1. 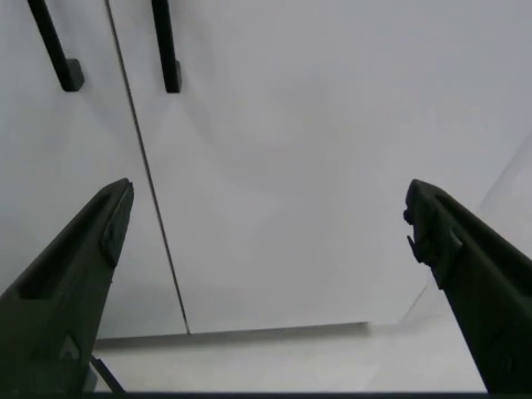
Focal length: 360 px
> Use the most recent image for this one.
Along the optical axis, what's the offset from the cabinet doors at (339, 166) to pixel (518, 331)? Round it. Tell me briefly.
Close to -31cm.
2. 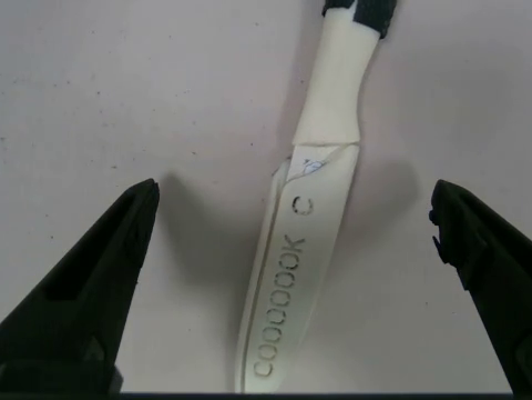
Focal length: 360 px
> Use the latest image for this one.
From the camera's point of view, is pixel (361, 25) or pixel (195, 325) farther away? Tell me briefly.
Pixel (195, 325) is further away.
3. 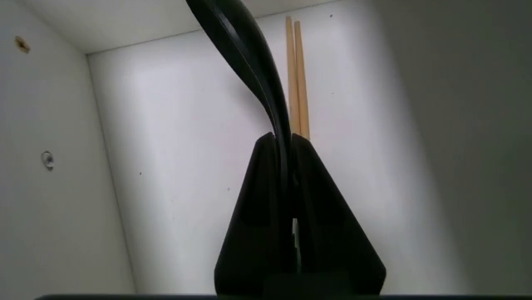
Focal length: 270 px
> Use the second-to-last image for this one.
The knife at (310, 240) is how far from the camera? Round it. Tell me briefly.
That's 13cm.
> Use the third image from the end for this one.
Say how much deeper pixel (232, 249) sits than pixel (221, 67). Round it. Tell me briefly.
The gap is 17cm.
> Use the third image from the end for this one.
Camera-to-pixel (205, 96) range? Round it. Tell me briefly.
I'd estimate 31cm.
